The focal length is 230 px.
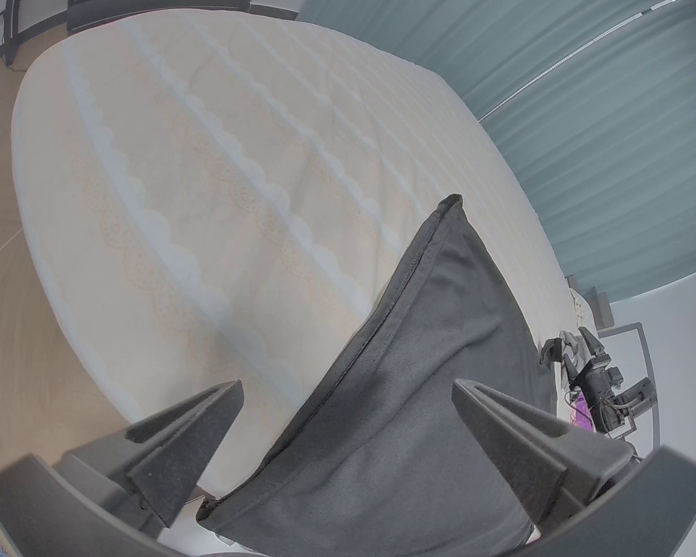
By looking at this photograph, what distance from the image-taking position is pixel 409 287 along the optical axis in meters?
0.20

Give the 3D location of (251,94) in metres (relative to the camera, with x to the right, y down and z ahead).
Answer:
(-0.091, -0.174, 0.169)

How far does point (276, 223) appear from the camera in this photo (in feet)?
0.48

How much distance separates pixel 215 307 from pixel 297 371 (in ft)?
0.20

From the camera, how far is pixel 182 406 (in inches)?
2.41

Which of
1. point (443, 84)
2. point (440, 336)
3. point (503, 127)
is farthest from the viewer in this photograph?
point (503, 127)

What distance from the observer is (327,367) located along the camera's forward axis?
140 mm

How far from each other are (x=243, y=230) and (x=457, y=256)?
9.23 inches

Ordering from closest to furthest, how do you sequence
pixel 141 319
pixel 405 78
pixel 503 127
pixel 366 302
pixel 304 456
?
1. pixel 141 319
2. pixel 304 456
3. pixel 366 302
4. pixel 405 78
5. pixel 503 127

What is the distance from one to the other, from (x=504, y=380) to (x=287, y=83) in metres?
0.45

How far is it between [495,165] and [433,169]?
0.57m

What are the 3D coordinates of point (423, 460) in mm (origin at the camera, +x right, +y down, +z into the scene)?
(62, 150, 152)

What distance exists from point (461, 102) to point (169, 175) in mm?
1274

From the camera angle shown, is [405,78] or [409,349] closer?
[409,349]

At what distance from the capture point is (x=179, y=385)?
94 mm

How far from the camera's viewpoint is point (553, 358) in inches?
15.30

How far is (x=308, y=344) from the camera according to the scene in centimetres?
13.8

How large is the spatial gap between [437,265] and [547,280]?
28.15 inches

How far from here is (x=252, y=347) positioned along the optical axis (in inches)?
4.69

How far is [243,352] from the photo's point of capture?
116 millimetres

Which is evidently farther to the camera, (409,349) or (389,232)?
(389,232)

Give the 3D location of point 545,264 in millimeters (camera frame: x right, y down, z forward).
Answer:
(739, -50, 686)

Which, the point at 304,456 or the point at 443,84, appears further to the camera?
the point at 443,84
